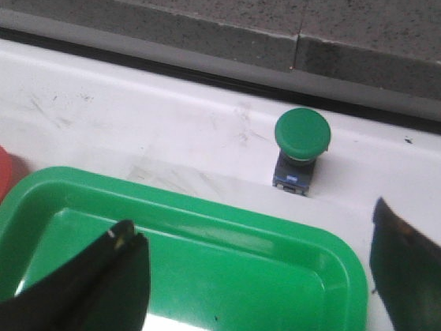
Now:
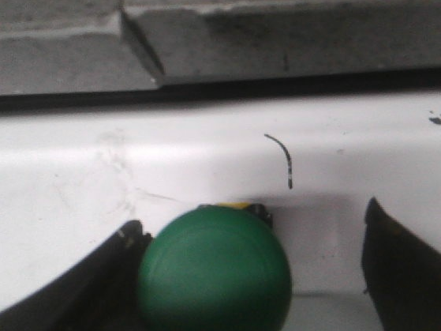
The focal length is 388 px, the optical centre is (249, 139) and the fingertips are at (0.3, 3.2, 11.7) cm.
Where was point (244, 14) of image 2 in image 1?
[336, 45]
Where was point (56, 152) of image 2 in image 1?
[215, 103]
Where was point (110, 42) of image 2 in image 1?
[290, 44]
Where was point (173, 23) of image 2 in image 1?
[312, 43]
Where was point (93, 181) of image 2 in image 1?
[230, 120]
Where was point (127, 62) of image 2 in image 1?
[289, 54]
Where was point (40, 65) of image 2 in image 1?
[258, 48]
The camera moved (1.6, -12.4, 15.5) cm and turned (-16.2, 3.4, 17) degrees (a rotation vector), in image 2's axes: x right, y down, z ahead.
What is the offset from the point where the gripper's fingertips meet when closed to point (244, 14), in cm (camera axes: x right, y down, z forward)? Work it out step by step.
Match in image 1: (336, 45)
Lens distortion: small
Corrected for the turn = (336, 45) rotated by (16.2, -3.4, -17) degrees = (270, -102)
Shift in y = -102 - 14 = -116 px
Pixels from centre = -102 - 139 = -241 px
Depth = (focal length × move down - pixels from centre × move ahead) / shift = (388 × (-12.4) - (-241) × 15.5) / (-116) = (-4811.2 - (-3735.5)) / (-116) = -1075.7 / (-116) = 9.3 cm
Right of the camera = (x - centre x) × depth / focal length = (244 - 249) × 9.3 / 388 = -0.1 cm
Down from the camera = (y - centre y) × depth / focal length = (14 - 139) × 9.3 / 388 = -3.0 cm
From the fingertips = (right, down, depth) - fingertips = (-0.1, -3.0, 9.3) - (0.3, 3.2, 11.7) = (-0.4, -6.2, -2.4) cm
Is that point where the fingertips would close? no
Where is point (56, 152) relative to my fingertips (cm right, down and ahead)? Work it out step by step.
Match in image 1: (215, 103)
Lens distortion: small
Corrected for the turn = (215, 103) rotated by (16.2, -3.4, -17) degrees = (162, 4)
Shift in y = 4 - 152 = -148 px
Pixels from centre = 4 - 139 = -135 px
Depth = (focal length × move down - pixels from centre × move ahead) / shift = (388 × (-12.4) - (-135) × 15.5) / (-148) = (-4811.2 - (-2092.5)) / (-148) = -2718.7 / (-148) = 18.4 cm
Right of the camera = (x - centre x) × depth / focal length = (56 - 249) × 18.4 / 388 = -9.2 cm
Down from the camera = (y - centre y) × depth / focal length = (152 - 139) × 18.4 / 388 = 0.6 cm
From the fingertips = (right, down, depth) - fingertips = (-9.2, 0.6, 18.4) - (0.3, 3.2, 11.7) = (-9.5, -2.6, 6.7) cm
Is that point where the fingertips would close? no
